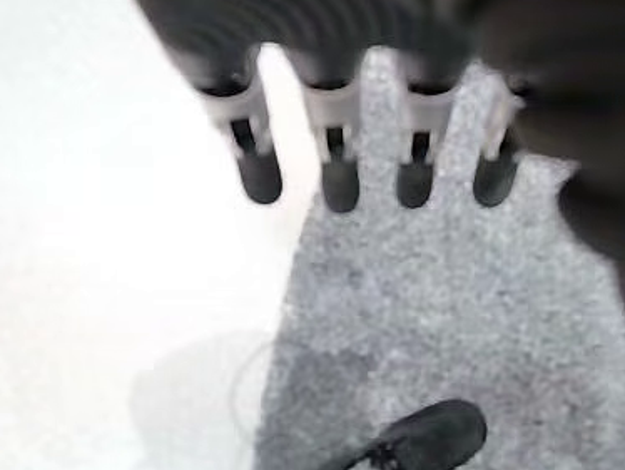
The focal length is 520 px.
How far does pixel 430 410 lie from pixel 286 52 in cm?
50.3

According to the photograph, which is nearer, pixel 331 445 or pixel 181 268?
pixel 331 445

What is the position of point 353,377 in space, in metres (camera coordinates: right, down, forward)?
(0.047, 0.160, 0.571)

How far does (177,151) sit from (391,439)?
446 millimetres

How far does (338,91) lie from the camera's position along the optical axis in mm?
120

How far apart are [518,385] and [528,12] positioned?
559mm

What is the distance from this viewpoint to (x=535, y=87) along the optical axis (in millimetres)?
61

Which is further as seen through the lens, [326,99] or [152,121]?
[152,121]

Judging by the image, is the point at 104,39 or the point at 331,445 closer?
the point at 331,445

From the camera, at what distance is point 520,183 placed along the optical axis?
62.2cm

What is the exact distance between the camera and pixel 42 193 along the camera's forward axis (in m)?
0.73

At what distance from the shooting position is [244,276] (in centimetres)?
64.2

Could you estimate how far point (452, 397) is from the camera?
0.55 m

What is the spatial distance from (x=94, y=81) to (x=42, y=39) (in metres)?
0.10

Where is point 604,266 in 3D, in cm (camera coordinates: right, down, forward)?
(33.8, 3.5, 57.2)

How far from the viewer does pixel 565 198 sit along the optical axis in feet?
0.20

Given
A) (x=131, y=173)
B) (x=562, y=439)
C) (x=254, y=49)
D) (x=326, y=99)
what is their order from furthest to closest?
(x=131, y=173) > (x=562, y=439) > (x=326, y=99) > (x=254, y=49)

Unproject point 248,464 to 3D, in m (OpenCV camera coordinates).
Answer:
(-0.071, 0.254, 0.565)

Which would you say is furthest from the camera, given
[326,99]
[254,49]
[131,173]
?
[131,173]

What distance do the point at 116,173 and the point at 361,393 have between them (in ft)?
1.37

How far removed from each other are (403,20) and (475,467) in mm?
539

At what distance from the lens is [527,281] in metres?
0.58

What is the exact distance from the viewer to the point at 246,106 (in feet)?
0.44
